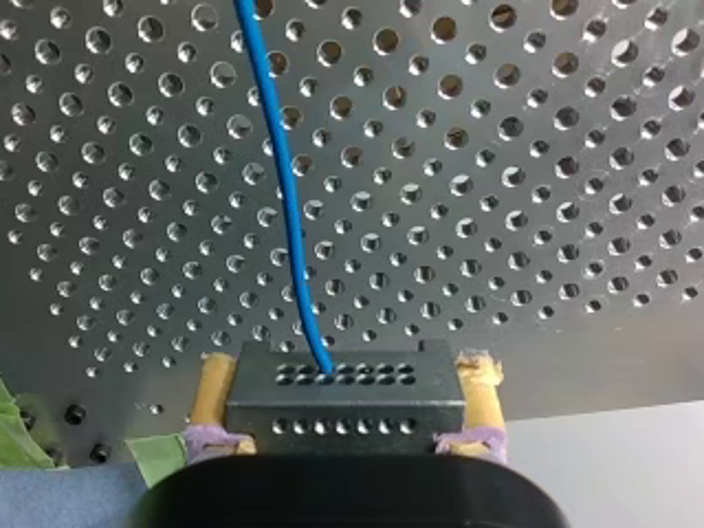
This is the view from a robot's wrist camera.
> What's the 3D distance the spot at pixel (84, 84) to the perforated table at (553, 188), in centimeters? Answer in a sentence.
The straight-line distance between the spot at pixel (84, 84) and the perforated table at (553, 188) is 18.1 cm.
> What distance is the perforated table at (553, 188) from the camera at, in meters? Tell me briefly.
The depth of the perforated table at (553, 188) is 0.263 m.
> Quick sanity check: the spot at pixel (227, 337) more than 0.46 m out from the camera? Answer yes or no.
no
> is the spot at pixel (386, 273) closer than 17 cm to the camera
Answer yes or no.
no
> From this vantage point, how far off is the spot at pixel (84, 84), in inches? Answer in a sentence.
In camera coordinates, the spot at pixel (84, 84) has a depth of 9.6 in.
